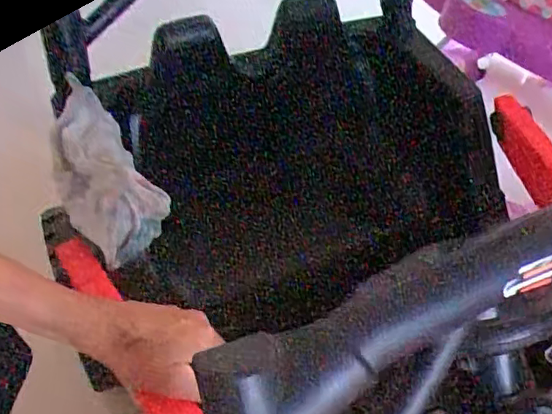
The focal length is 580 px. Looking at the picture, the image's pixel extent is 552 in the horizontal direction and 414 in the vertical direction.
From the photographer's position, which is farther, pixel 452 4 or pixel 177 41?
pixel 452 4

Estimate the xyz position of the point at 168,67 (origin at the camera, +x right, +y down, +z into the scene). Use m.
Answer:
(-0.112, -0.145, 0.603)

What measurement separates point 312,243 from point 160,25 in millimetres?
324

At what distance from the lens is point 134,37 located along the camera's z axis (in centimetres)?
60.7

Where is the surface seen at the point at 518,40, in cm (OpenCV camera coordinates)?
(36.5, -25.1, 87.4)

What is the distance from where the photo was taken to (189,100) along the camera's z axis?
0.618m

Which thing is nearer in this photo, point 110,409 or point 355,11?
point 355,11

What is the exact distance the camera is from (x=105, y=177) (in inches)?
20.84

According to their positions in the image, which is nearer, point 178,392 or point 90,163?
point 178,392

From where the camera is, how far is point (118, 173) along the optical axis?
534mm

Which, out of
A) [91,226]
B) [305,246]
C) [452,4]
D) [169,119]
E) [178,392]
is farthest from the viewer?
[452,4]

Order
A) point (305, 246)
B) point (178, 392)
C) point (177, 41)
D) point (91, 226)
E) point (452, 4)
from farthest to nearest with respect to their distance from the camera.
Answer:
point (452, 4) > point (305, 246) > point (177, 41) > point (91, 226) > point (178, 392)

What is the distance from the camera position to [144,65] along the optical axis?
2.031 ft

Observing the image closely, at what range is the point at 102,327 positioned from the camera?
42.2 cm

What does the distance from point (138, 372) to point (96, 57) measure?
0.371 metres

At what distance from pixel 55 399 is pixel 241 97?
0.507 metres

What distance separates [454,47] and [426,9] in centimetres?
27.8

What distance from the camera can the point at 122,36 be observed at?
61.4 cm

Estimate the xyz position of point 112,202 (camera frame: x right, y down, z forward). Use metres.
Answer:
(-0.147, -0.004, 0.523)

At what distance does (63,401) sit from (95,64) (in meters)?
0.466

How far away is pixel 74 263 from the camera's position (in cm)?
51.9

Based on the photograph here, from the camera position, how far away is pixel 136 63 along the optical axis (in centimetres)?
62.0
